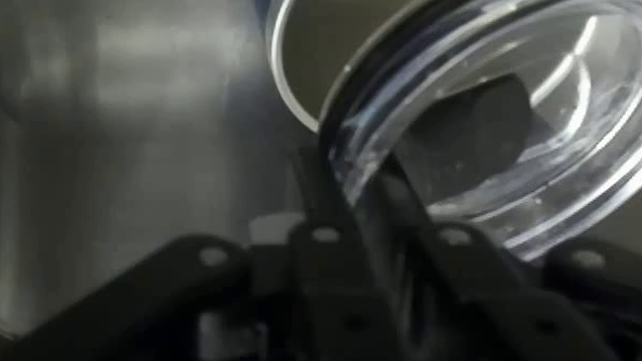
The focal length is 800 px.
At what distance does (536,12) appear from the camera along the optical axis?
167 mm

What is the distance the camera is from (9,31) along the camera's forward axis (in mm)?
274

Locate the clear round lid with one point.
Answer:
[634,147]

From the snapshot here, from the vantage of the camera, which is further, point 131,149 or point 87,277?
point 131,149

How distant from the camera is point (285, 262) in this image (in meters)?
0.132

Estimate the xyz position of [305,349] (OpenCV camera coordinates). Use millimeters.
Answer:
(-2, 20, 100)

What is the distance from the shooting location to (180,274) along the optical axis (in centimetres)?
11.5

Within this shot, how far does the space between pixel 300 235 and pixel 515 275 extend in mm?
32

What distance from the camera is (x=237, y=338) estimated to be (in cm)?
12.4

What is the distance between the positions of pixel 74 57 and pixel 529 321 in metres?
0.235

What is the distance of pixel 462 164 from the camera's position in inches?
7.69

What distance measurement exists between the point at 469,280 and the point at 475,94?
79mm

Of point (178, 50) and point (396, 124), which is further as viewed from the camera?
point (178, 50)

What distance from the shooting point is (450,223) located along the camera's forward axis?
0.138 meters

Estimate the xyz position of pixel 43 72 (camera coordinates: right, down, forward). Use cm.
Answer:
(-10.5, -4.0, 28.9)

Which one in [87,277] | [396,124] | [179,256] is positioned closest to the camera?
[179,256]

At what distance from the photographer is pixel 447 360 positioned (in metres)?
0.122

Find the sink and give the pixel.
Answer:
[150, 71]

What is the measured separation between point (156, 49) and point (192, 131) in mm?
37
